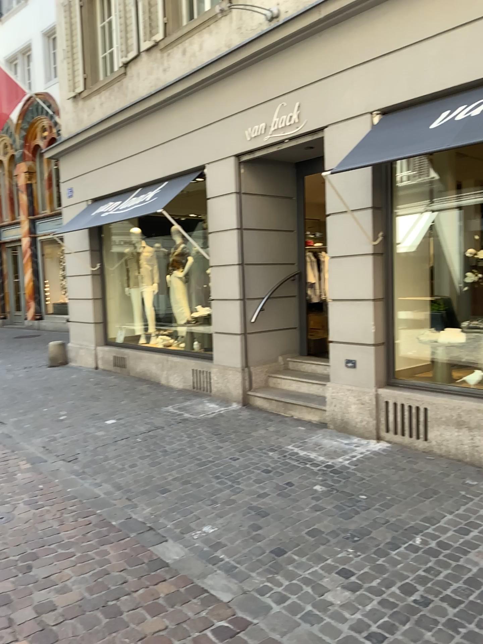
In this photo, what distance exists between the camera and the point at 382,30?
452 centimetres

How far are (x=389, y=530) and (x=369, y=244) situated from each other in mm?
2493

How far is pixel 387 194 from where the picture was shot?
482 cm

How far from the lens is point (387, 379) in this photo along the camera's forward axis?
4.87 meters

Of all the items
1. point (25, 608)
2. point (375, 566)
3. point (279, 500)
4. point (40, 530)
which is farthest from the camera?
point (279, 500)

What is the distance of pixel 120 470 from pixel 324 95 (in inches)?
146

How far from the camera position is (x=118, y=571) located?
2.89 metres

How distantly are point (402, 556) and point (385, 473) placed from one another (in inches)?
45.8

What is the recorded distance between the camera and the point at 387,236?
4836mm

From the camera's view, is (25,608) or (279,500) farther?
(279,500)

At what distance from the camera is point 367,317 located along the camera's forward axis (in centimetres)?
484

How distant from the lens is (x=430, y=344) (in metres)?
4.77

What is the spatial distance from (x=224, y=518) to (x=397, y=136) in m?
3.09

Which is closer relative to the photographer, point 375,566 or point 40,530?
point 375,566

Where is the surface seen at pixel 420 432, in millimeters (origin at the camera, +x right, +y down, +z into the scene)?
(1497, 949, 4539)

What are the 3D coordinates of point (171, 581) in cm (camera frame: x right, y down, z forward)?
(-37, 136, 280)

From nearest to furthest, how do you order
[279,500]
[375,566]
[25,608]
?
[25,608], [375,566], [279,500]

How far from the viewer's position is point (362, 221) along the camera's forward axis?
4.78 metres

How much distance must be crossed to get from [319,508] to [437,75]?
334cm

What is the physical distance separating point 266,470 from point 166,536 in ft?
3.86

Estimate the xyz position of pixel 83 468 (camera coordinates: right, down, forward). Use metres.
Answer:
(-1.32, 1.23, 4.47)

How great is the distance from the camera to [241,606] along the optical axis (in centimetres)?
259
